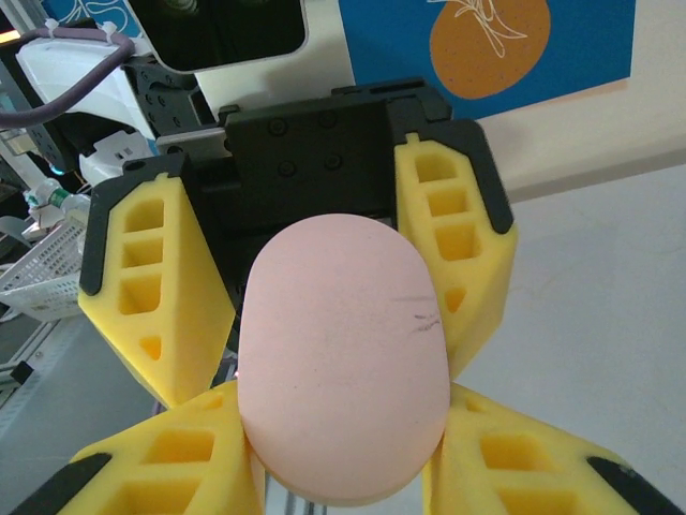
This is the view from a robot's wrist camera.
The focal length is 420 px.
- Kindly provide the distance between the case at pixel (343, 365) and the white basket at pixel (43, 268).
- About 99.4 cm.
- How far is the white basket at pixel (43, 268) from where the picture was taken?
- About 85.8 cm.
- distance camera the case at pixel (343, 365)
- About 7.5 cm.
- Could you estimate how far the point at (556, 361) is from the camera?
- About 42.1 cm.
